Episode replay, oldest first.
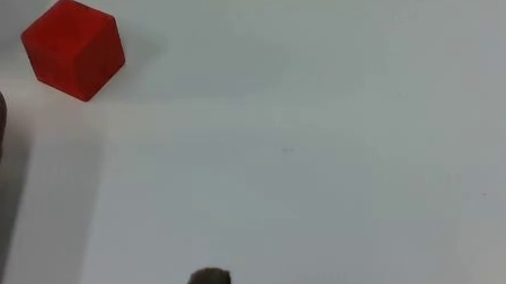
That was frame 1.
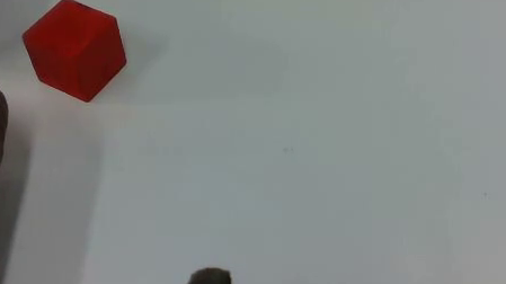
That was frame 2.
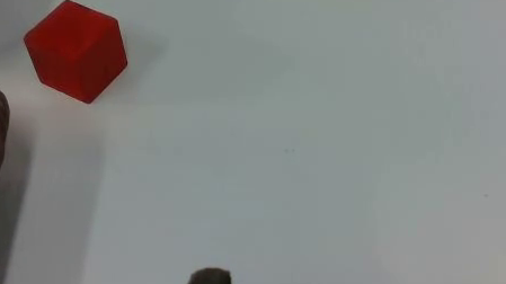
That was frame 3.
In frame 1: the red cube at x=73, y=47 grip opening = 76 millimetres
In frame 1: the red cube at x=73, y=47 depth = 494 millimetres
